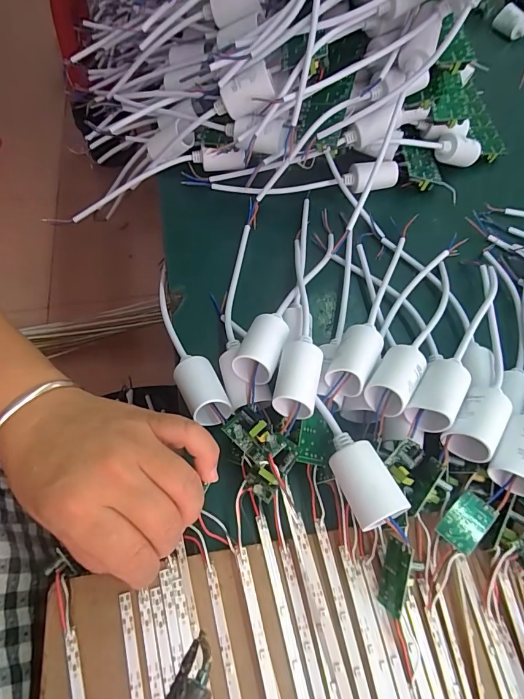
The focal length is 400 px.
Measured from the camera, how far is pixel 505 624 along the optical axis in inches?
9.03

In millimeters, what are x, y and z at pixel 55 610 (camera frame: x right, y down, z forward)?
(-114, 144, 220)

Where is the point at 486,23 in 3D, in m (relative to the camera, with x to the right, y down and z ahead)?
(0.346, -0.500, 0.610)

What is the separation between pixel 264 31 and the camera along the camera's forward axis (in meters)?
0.32

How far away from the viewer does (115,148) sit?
1.514ft

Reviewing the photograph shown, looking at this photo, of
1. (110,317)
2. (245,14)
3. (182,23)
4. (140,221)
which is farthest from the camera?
(140,221)

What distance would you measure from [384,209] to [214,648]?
0.41m

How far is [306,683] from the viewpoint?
0.692ft

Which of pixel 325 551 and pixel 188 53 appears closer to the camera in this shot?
pixel 325 551

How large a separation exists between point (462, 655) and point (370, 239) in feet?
1.03

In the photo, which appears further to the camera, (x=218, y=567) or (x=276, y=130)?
(x=276, y=130)

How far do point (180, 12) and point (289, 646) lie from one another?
1.684ft

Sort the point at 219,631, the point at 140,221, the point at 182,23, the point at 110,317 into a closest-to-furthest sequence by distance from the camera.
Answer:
the point at 219,631 < the point at 182,23 < the point at 110,317 < the point at 140,221

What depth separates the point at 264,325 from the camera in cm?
26.9

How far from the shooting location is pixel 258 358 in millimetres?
252

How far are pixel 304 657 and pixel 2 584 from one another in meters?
0.18

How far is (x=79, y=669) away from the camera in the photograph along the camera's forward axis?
0.678 ft

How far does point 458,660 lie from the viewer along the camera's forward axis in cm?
22.0

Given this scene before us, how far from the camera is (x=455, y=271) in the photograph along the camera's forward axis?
374 mm

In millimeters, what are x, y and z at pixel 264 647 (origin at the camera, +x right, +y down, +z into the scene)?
(1, 160, 213)

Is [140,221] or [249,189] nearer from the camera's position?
[249,189]

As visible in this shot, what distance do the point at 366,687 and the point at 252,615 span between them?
0.226 feet

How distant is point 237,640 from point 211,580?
32 millimetres
